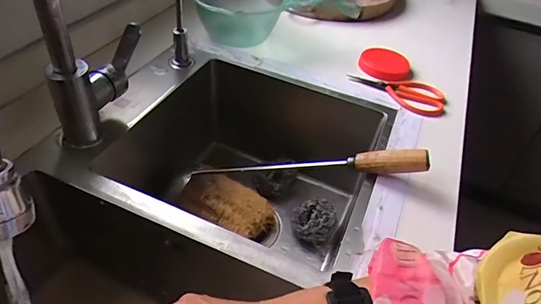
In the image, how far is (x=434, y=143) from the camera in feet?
2.183

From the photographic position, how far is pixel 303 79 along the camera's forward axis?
65.6 cm

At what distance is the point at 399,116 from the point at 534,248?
13.43 inches

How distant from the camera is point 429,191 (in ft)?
1.638

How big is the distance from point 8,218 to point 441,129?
597 mm

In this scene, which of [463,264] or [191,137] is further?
[191,137]

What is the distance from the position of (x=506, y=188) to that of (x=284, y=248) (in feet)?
3.937

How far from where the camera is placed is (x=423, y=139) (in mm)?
667

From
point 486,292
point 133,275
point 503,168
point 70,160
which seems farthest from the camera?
point 503,168

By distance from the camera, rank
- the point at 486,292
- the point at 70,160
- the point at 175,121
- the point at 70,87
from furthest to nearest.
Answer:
the point at 175,121 > the point at 70,160 > the point at 70,87 > the point at 486,292

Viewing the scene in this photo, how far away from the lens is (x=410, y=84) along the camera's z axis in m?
0.673

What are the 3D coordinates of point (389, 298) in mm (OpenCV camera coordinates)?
(96, 119, 322)

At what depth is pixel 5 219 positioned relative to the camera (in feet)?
0.770

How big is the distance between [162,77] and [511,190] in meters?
1.397

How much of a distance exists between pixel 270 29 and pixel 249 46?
0.052m

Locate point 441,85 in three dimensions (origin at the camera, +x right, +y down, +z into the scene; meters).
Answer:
(0.645, -0.251, 1.504)

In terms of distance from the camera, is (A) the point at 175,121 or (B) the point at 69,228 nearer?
(B) the point at 69,228

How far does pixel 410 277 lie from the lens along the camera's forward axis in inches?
12.94

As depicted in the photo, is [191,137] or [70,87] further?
[191,137]

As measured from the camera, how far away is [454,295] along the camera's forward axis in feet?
1.071

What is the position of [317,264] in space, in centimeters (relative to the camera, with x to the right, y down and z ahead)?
(7.5, 18.1, 63.7)

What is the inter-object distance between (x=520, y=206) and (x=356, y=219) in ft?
4.496

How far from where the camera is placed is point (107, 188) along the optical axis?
45.3cm
